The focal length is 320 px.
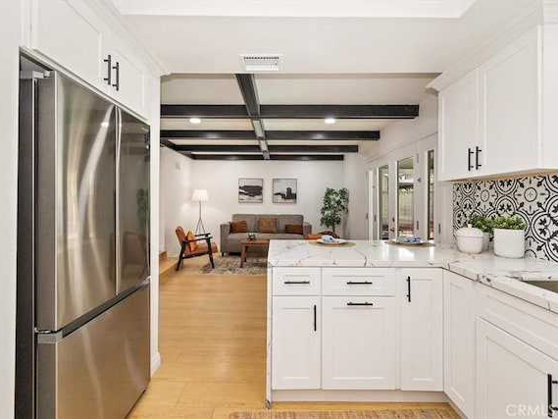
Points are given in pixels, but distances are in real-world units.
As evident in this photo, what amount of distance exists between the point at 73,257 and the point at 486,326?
6.53ft

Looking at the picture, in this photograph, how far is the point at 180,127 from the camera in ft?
16.5

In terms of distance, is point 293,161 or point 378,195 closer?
point 378,195

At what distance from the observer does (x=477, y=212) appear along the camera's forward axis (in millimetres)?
2680

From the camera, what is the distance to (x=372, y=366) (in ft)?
6.60

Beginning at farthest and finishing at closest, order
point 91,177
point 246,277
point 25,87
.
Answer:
1. point 246,277
2. point 91,177
3. point 25,87

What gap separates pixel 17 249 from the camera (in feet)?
4.01

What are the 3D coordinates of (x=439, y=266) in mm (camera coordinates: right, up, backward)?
(1007, -356, -2009)

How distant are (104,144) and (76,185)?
30cm

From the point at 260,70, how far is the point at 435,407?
2.52 metres

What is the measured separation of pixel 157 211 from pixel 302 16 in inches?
65.2

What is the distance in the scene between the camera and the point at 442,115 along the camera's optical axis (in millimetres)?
2547

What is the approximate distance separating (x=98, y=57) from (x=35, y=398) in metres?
1.55

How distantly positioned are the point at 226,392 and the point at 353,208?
18.7 ft

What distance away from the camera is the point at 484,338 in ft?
5.41

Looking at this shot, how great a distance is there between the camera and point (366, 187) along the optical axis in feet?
20.5

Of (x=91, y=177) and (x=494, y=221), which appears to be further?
(x=494, y=221)

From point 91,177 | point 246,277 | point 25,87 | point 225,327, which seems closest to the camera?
point 25,87

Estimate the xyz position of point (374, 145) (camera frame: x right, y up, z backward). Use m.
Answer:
(1.66, 1.12, -5.61)

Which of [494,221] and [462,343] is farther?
[494,221]

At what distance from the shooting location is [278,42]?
199cm

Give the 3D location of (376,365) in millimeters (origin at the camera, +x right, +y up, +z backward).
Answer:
(609, -979, -2013)

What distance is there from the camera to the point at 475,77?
6.99 ft
